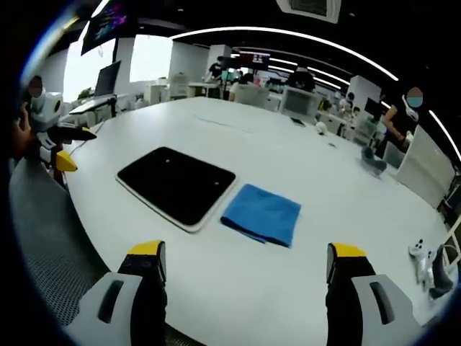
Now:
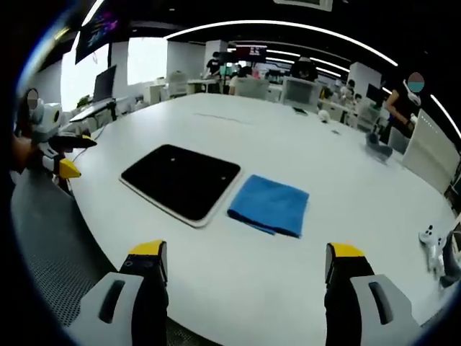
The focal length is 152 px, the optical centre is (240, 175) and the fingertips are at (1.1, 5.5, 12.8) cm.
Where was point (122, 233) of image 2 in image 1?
[117, 232]
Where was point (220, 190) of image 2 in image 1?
[215, 197]
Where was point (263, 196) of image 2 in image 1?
[257, 205]
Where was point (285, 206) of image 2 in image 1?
[278, 216]
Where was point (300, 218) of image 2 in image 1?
[291, 228]
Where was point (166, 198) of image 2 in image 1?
[160, 200]
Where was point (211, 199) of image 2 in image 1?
[205, 205]
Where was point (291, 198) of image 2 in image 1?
[284, 209]
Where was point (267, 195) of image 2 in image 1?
[260, 204]
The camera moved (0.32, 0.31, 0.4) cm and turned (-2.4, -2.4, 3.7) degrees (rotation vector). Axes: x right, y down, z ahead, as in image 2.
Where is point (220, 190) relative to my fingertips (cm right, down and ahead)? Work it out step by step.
In image 1: (215, 197)
Lens distortion: small
Corrected for the turn = (215, 197) rotated by (2.4, 2.4, -3.7) degrees = (223, 192)
Disparity in x = 223 - 220 = 3 px, too small to triangulate
Depth ~ 24.9 cm
Right of the camera = (x - centre x) * depth / focal length = (220 - 240) * 24.9 / 152 = -3.3 cm
Down from the camera = (y - centre y) * depth / focal length = (190 - 175) * 24.9 / 152 = 2.5 cm
From the fingertips = (right, down, depth) - fingertips = (-3.3, 2.5, 24.9) - (1.1, 5.5, 12.8) = (-4.4, -3.0, 12.1) cm
Would the fingertips close on that exact spot? no
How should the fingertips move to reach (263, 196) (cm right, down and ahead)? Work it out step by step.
In image 1: (257, 205)
Lens distortion: small
Corrected for the turn = (257, 205) rotated by (2.4, 2.4, -3.7) degrees = (265, 197)
Disparity in x = 265 - 263 = 2 px, too small to triangulate
Depth ~ 24.1 cm
Right of the camera ~ 3.8 cm
Down from the camera ~ 3.3 cm
From the fingertips = (right, down, depth) - fingertips = (3.8, 3.3, 24.1) - (1.1, 5.5, 12.8) = (2.7, -2.2, 11.3) cm
Would the fingertips close on that exact spot? no
